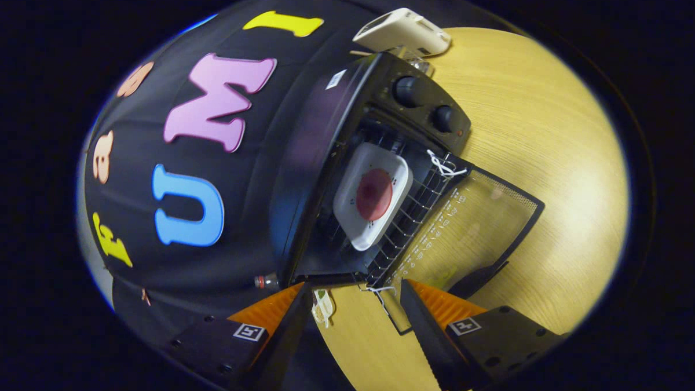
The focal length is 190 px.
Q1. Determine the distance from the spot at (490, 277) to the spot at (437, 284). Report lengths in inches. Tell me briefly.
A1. 3.2 inches

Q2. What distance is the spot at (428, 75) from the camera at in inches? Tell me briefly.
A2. Maybe 11.4 inches.

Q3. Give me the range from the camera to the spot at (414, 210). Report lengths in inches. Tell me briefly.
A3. 9.3 inches or so.

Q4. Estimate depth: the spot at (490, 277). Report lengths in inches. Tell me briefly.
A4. Approximately 5.8 inches.

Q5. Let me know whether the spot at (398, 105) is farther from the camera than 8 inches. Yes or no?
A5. No.

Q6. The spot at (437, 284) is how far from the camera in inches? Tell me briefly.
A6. Maybe 8.2 inches.

